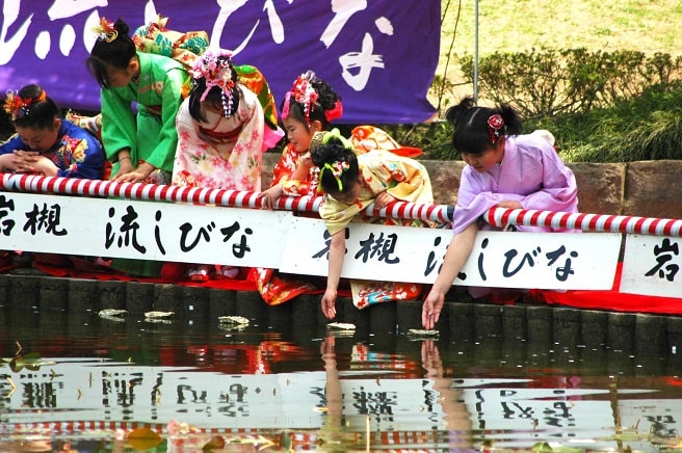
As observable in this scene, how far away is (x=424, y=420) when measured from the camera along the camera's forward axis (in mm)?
9368

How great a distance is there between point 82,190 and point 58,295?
0.72 metres

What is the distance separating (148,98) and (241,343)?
349 centimetres

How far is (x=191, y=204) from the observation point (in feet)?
51.4

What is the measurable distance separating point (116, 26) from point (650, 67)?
8.19m

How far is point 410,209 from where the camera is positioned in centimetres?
1447

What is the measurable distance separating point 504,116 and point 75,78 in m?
6.80

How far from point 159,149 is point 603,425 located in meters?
7.70

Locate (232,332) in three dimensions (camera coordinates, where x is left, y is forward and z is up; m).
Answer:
(0.64, 14.27, -0.63)

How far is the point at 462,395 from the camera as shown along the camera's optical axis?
10.5 metres

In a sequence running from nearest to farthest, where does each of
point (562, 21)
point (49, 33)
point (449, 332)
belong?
point (449, 332) → point (49, 33) → point (562, 21)

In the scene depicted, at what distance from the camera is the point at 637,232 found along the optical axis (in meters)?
13.3

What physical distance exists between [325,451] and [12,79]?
1226 cm

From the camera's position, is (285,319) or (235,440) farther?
(285,319)

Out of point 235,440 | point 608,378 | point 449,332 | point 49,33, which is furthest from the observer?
point 49,33

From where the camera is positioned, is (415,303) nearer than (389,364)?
No

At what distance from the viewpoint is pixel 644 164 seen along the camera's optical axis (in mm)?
17834

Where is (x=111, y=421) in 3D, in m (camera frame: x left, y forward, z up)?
(0.87, 9.22, -0.74)

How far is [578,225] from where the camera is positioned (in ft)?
44.7

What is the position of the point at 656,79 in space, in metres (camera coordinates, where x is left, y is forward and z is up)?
(-3.01, 23.19, 1.40)

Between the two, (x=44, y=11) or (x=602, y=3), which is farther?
(x=602, y=3)

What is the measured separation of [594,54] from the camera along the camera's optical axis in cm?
2442

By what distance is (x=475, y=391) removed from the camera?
1070cm
